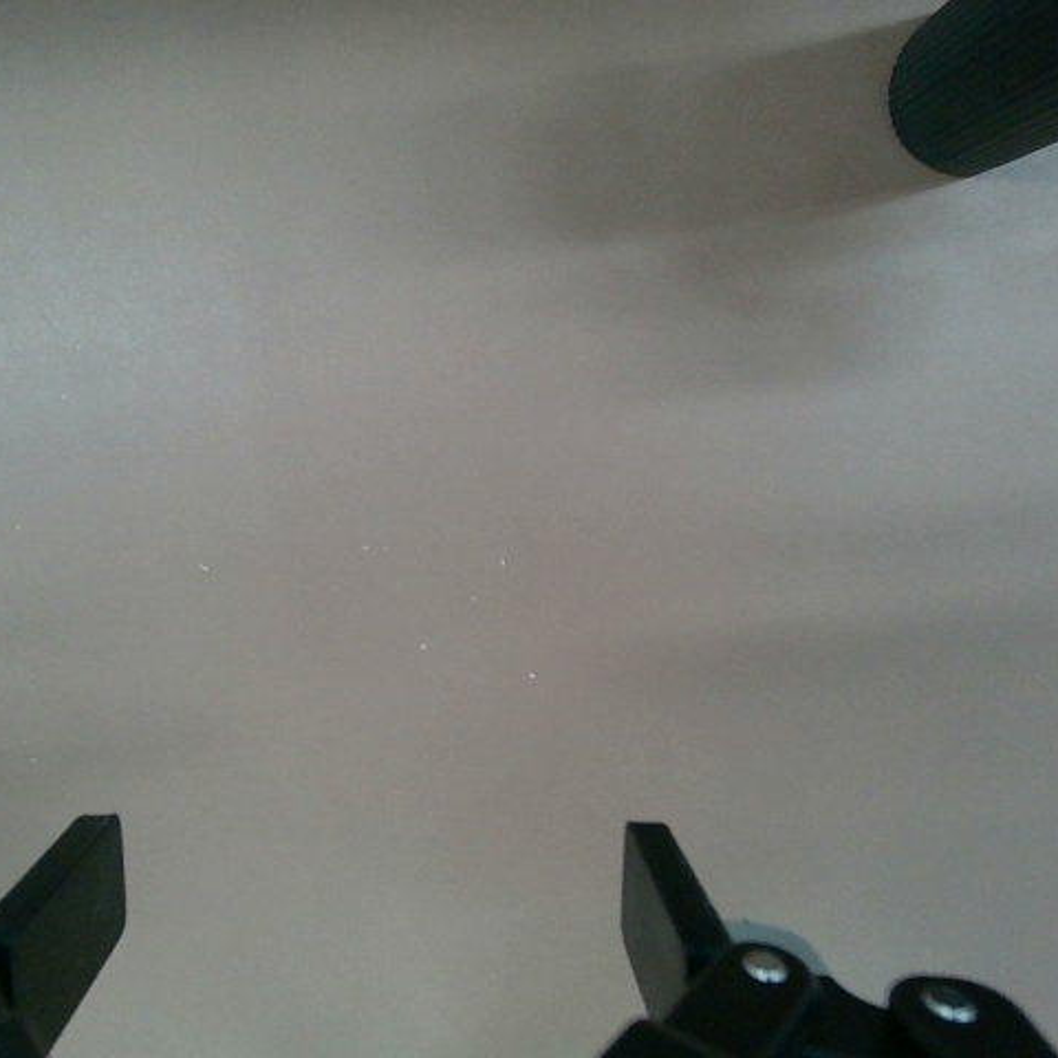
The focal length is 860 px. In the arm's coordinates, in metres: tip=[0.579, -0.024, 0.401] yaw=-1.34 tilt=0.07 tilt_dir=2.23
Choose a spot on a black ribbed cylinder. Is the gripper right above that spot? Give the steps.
Black ribbed cylinder: at (997, 78)
Spot straight below the gripper: (454, 534)
Error right in the picture ~ 0.256 m
Error up in the picture ~ 0.233 m
Picture right, in the arm's axes = (cos(yaw), sin(yaw)) = (cos(-1.34), sin(-1.34)) = (0.229, -0.973)
Picture up, in the arm's axes = (-sin(yaw), cos(yaw)) = (0.973, 0.229)
Move = error right * picture right + error up * picture up = 0.256 * (0.229, -0.973) + 0.233 * (0.973, 0.229) = (0.285, -0.196) m
Goal = tip + move = (0.579, -0.024) + (0.285, -0.196) = (0.864, -0.220) m
Distance to move = sqrt(0.285**2 + (-0.196)**2) = 0.346 m
Lined up (within 0.02 m)? 0.346 >= 0.02, so no
